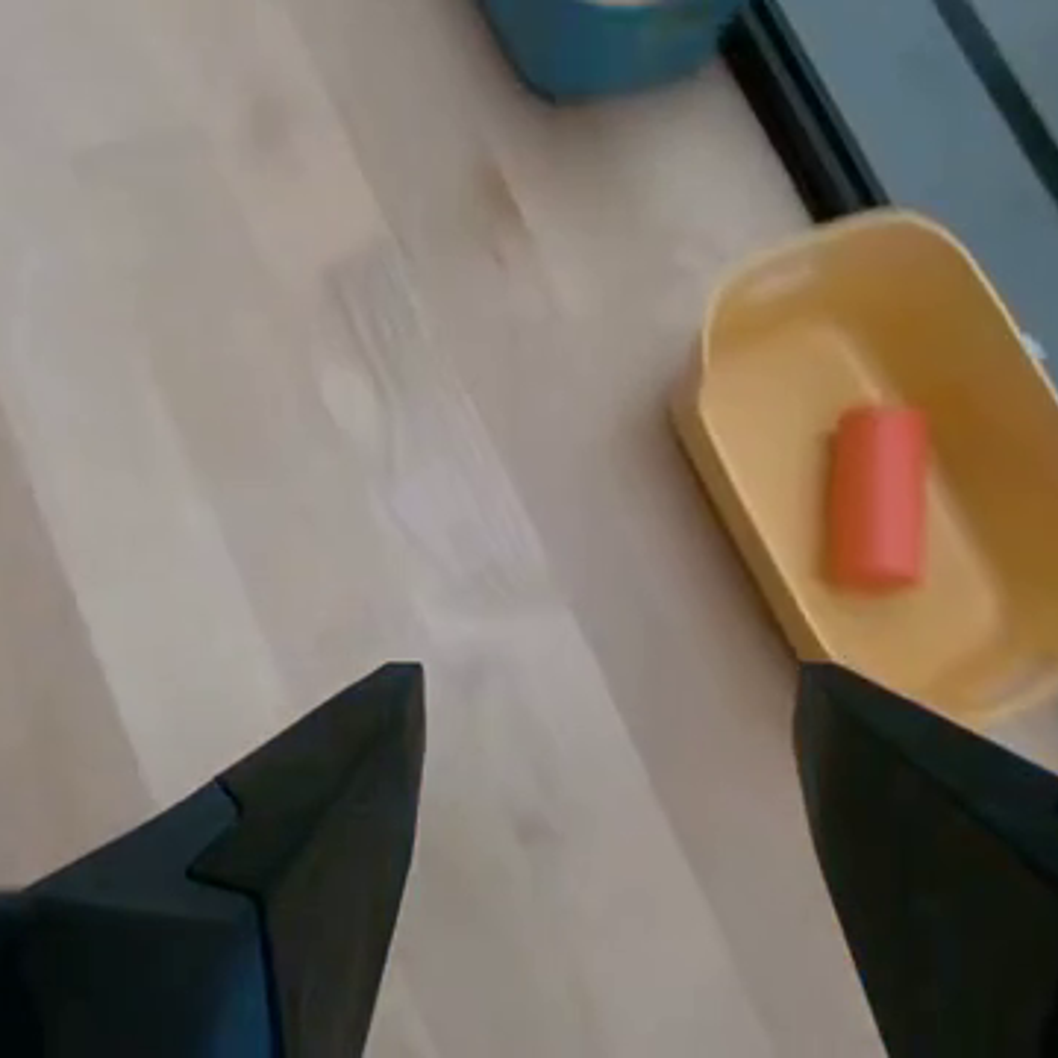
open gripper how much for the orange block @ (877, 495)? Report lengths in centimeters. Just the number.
3.2
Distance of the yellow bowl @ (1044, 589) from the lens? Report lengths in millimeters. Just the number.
321
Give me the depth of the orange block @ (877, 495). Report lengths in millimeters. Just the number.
317
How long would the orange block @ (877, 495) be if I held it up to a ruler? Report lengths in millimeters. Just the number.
66
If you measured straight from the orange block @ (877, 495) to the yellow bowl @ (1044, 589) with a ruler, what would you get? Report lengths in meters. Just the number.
0.066
